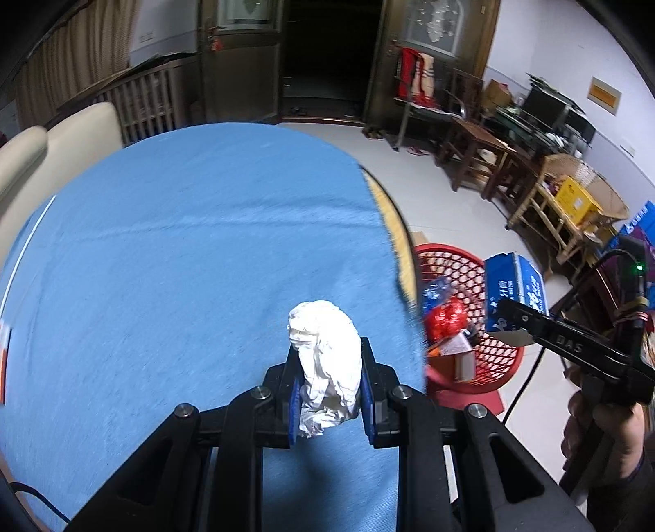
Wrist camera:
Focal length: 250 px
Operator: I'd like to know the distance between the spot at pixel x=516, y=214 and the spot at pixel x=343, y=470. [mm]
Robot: 1866 mm
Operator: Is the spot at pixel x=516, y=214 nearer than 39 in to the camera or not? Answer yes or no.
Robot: no
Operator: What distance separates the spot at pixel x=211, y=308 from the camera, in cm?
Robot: 21.7 cm
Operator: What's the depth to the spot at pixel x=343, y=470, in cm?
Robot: 14.5 cm
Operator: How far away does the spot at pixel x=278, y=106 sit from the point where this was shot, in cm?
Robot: 200.0 cm
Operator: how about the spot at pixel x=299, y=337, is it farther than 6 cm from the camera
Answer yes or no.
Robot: yes
